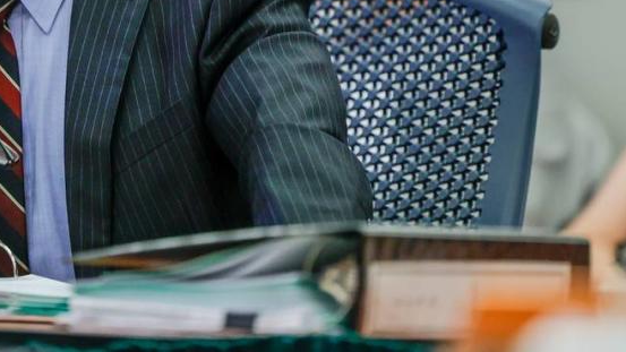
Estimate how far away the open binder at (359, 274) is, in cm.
300.4
